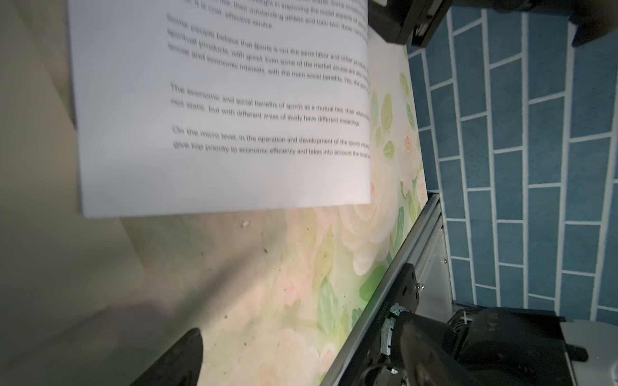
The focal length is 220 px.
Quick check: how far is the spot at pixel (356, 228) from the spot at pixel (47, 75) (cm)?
22.5 centimetres or so.

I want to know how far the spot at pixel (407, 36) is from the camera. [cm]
It's about 17.6 centimetres away.

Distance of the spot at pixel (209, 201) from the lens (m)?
I'd estimate 0.120 metres.

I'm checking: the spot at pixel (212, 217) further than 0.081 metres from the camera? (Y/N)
Y.

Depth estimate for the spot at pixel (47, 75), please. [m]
About 0.079 metres from the camera.

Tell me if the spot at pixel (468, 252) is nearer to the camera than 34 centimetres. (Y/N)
N.

